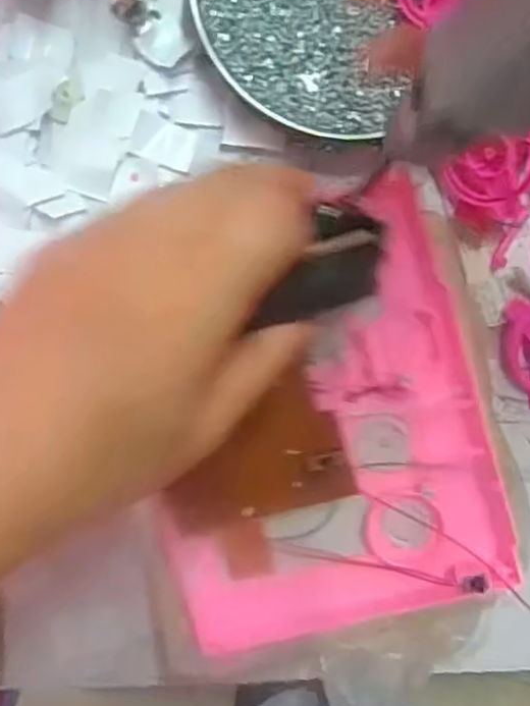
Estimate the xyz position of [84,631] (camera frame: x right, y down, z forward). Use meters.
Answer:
(-0.083, 0.128, 0.326)

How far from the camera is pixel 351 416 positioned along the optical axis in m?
0.28

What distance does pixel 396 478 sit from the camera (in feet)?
0.90

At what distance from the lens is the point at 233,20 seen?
333mm

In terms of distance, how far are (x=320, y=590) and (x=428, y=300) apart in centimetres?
12.5

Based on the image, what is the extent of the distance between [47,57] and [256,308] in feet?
0.66

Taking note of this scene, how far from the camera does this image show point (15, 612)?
0.32 metres

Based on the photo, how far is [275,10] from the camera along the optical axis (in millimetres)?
338

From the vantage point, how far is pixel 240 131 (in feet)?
1.10

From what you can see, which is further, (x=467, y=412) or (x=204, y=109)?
(x=204, y=109)

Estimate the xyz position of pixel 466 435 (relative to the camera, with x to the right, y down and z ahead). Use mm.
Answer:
(78, 32, 266)

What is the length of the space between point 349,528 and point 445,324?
9.1 cm

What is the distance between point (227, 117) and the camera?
333mm

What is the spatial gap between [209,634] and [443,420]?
0.13m

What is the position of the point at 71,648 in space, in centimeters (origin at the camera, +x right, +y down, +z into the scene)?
(-8.8, 13.5, 32.5)

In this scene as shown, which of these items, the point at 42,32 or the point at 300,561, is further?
the point at 42,32

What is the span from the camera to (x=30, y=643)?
1.064 ft

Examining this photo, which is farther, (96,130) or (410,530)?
(96,130)

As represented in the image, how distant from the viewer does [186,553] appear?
28.8cm
